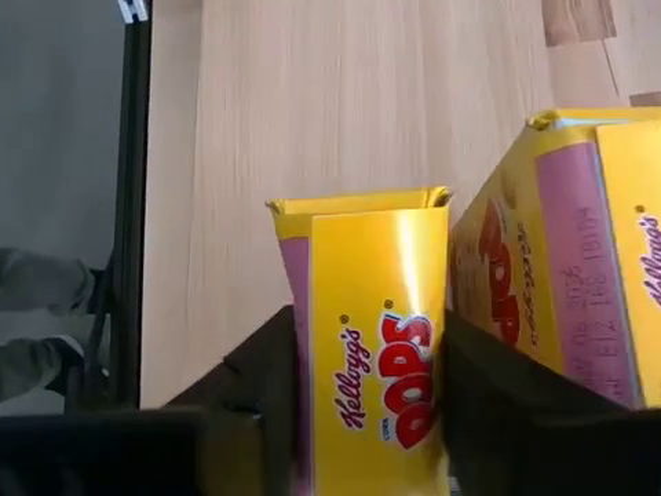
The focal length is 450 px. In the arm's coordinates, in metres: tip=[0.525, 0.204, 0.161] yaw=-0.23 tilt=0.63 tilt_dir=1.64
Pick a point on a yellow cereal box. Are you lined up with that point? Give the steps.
Yellow cereal box: pixel (378, 331)
Going straight down, the gripper lands at: (371, 325)
Error right in the image ≈ 0.004 m
Error up in the image ≈ -0.003 m
Image right, in the arm's axes = (cos(yaw), sin(yaw)) = (cos(-0.23), sin(-0.23)) = (0.974, -0.228)
Image up, in the arm's axes = (-sin(yaw), cos(yaw)) = (0.228, 0.974)
Move = error right * image right + error up * image up = 0.004 * (0.974, -0.228) + (-0.003) * (0.228, 0.974) = (0.003, -0.004) m
Goal = tip + move = (0.525, 0.204) + (0.003, -0.004) = (0.528, 0.200) m
Length of the move = sqrt(0.003^2 + (-0.004)^2) = 0.005 m
Lined up (within 0.02 m)? 0.005 < 0.02, so yes
